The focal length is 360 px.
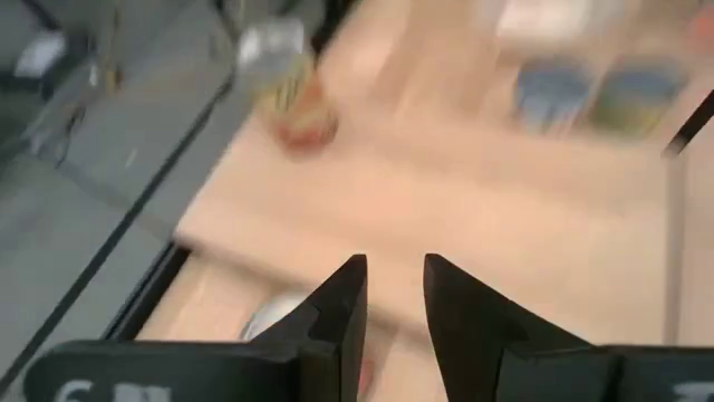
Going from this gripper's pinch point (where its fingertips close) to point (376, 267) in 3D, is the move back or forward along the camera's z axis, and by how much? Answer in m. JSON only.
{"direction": "forward", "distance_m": 0.173}

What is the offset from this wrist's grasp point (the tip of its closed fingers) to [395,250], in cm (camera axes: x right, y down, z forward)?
(1.8, 1.7, 17.6)

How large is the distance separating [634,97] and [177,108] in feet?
6.673

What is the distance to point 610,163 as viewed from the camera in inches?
10.90

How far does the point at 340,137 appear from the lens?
35.7 centimetres

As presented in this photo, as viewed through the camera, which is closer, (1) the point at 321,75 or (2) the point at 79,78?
(1) the point at 321,75

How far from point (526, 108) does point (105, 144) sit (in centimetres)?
219.2

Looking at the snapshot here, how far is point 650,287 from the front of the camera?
0.756ft

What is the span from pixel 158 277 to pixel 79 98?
250.6 centimetres

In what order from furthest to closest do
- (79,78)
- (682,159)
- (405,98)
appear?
(79,78), (405,98), (682,159)

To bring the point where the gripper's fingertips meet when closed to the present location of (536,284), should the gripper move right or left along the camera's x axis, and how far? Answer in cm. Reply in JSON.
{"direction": "right", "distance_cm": 11.1}

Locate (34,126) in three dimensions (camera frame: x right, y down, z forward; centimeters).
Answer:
(-198.3, -47.4, 217.2)

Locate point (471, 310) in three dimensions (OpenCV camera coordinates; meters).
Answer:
(0.022, 0.021, 0.070)

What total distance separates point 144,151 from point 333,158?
1.805m

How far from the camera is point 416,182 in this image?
0.311 m

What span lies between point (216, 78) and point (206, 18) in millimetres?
681

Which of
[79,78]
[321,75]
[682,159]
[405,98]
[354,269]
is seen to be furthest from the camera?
[79,78]

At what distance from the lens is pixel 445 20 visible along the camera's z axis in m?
0.476

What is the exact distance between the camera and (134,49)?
7.520 feet

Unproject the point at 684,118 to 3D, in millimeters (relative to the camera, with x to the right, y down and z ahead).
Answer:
(297, -79, 327)

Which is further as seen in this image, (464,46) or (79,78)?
(79,78)

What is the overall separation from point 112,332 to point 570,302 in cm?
39.7

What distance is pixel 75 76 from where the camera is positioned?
2293 mm

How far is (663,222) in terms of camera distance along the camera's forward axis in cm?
24.7

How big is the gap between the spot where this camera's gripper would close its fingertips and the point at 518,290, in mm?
176

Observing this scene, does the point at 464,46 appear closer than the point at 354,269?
No

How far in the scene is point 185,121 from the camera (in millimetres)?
1828
